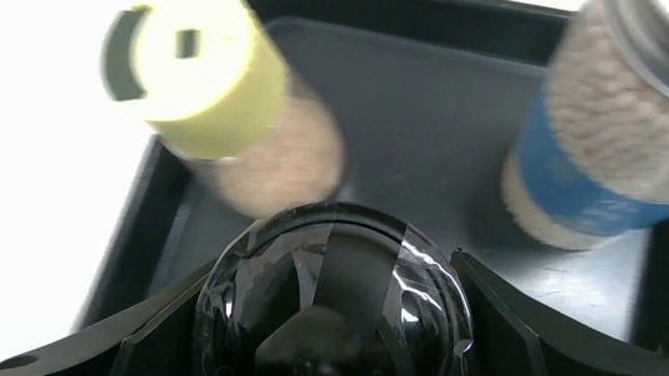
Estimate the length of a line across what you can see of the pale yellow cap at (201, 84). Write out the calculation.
Real size ~ 5.0 cm
Endpoints: (149, 3), (243, 148)
Apparent size = sqrt((243 - 149)**2 + (148 - 3)**2) = 173 px
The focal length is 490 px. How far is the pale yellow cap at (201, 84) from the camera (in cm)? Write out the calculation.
Depth = focal length * real size / apparent size = 490 * 5.0 / 173 = 14.2 cm
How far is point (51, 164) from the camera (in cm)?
26.1
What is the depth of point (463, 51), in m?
0.241
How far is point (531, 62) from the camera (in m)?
0.233
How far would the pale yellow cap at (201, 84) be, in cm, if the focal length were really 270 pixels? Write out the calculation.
Depth = focal length * real size / apparent size = 270 * 5.0 / 173 = 7.8 cm
